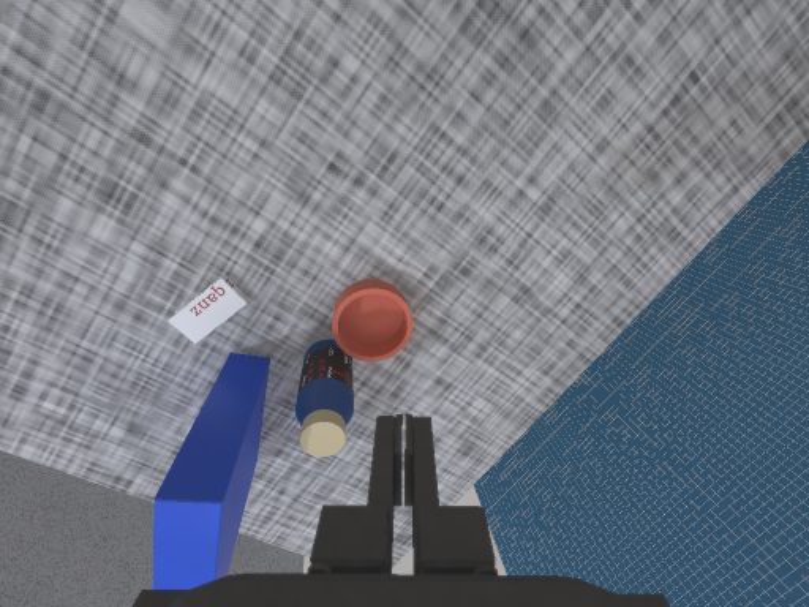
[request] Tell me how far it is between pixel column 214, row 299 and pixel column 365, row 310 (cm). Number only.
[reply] 12.2
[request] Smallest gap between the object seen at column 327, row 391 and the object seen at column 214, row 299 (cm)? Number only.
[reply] 6.5
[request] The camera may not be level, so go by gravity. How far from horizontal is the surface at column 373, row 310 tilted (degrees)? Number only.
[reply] 0
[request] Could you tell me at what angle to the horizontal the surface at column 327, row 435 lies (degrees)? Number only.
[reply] 0
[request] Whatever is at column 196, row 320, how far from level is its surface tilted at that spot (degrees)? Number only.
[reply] 0
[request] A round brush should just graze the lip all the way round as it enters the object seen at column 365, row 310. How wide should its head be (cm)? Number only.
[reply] 5.8
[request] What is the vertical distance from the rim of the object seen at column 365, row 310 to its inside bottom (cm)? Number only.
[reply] 2.3
